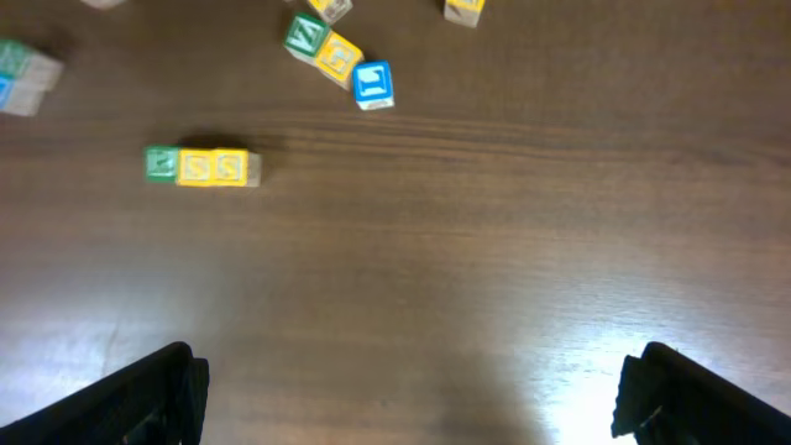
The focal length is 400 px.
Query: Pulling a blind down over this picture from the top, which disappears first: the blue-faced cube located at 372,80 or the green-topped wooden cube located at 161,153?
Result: the blue-faced cube
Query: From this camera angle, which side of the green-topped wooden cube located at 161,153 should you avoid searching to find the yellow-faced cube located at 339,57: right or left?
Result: left
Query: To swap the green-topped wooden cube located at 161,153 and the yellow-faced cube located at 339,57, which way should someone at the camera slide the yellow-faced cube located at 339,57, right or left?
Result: left
